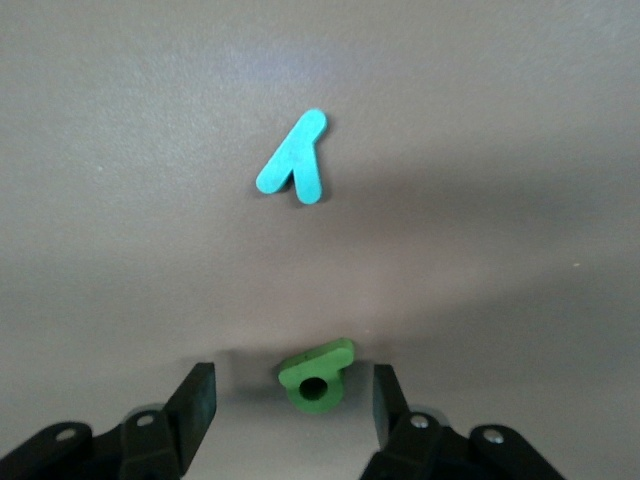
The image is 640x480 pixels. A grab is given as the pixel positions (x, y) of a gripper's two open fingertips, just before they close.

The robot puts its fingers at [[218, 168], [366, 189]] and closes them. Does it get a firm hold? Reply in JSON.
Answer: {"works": true}

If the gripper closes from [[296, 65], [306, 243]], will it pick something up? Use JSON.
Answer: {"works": true}

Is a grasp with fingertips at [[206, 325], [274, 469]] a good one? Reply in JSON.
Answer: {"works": false, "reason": "misses"}

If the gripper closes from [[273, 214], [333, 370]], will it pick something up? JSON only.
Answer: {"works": false, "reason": "finger_hits_object"}

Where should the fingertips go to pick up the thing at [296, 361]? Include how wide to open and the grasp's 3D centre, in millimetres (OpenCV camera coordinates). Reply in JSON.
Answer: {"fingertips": [[302, 325], [343, 422]], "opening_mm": 48, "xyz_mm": [0, 56, 161]}

